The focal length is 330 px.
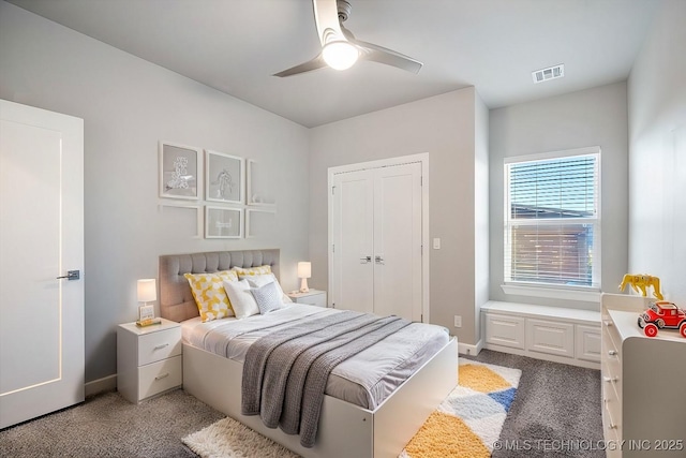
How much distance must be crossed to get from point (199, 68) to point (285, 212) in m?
1.96

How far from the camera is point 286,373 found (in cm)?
201

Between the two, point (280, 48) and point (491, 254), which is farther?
point (491, 254)

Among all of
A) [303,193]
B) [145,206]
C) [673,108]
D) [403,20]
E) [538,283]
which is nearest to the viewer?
[673,108]

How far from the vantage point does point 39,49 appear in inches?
96.7

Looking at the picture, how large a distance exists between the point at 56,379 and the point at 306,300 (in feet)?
7.73

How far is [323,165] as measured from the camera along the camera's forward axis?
4.79 meters

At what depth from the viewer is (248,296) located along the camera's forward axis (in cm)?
310

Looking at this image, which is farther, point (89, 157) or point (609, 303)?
point (89, 157)

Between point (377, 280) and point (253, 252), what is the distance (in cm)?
159

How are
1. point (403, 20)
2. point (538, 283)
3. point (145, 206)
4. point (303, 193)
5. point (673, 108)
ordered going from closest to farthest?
point (673, 108), point (403, 20), point (145, 206), point (538, 283), point (303, 193)

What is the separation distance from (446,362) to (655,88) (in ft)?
8.21

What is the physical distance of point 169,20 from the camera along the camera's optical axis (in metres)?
2.49

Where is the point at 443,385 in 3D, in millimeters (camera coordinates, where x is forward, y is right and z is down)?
(2553, 767, 1198)

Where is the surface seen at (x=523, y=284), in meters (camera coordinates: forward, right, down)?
(3.98, 2.16, 0.67)

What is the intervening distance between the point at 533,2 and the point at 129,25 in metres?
2.94

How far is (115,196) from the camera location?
2836 mm

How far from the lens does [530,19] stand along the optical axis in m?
2.46

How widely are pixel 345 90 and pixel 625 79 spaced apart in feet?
9.41

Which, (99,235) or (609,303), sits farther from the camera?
(99,235)

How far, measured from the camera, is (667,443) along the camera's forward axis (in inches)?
53.9

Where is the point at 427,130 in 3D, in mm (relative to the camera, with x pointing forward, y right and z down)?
(3893, 983, -1152)

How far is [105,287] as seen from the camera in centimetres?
276
